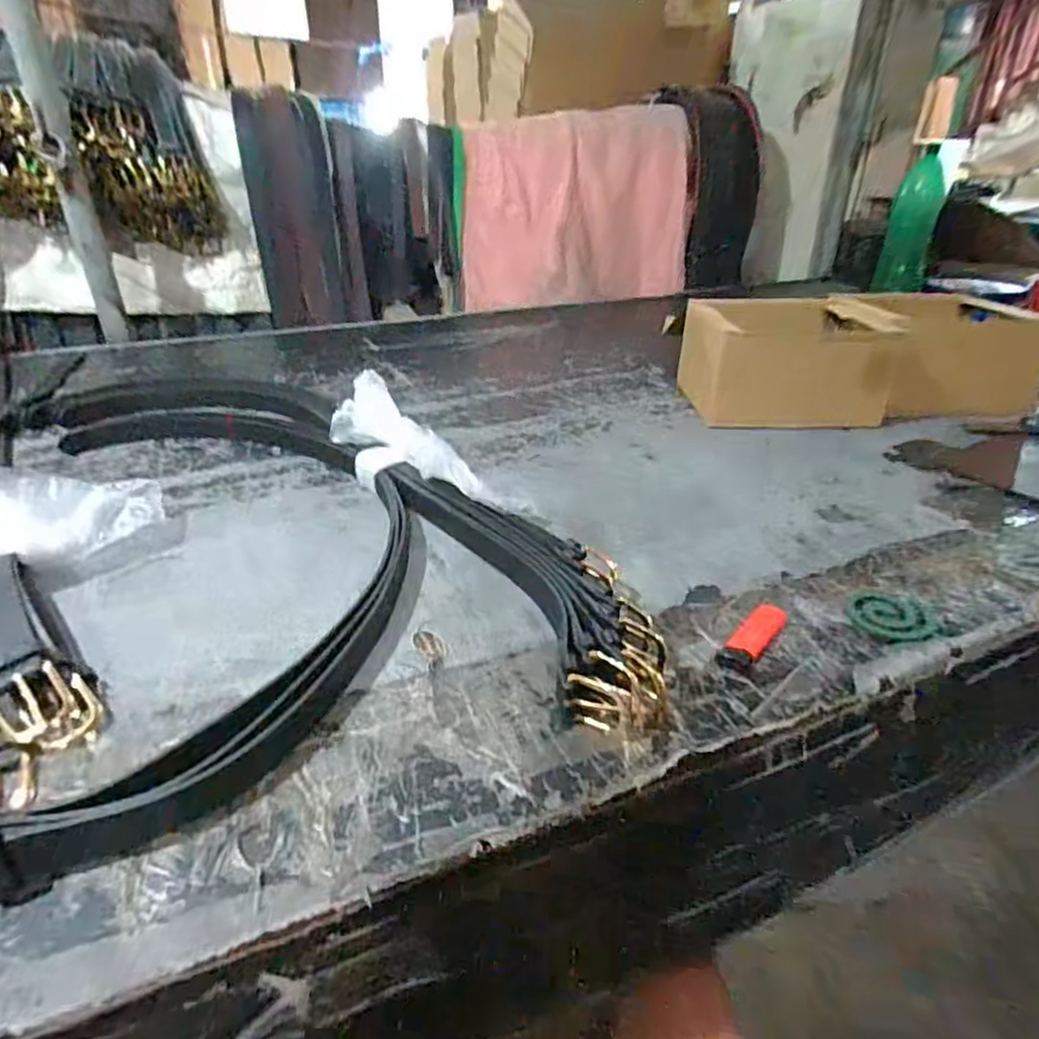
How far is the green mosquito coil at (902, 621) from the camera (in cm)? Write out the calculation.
Opposite edges: (847, 612), (945, 629)
Actual size: about 8.2 cm
Size in the image = sqrt((945 - 847)^2 + (629 - 612)^2) = 99 px
Focal length: about 630 px
Distance = focal length * actual size / size in the image = 630 * 8.2 / 99 = 52.2 cm
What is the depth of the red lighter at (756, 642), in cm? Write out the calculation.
Opposite edges: (778, 606), (728, 669)
Actual size: about 6.3 cm
Size in the image = sqrt((778 - 728)^2 + (669 - 606)^2) = 80 px
Distance = focal length * actual size / size in the image = 630 * 6.3 / 80 = 49.6 cm
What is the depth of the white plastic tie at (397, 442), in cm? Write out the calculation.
Opposite edges: (356, 376), (478, 498)
Actual size: about 19.1 cm
Size in the image = sqrt((478 - 356)^2 + (498 - 376)^2) = 173 px
Distance = focal length * actual size / size in the image = 630 * 19.1 / 173 = 69.6 cm
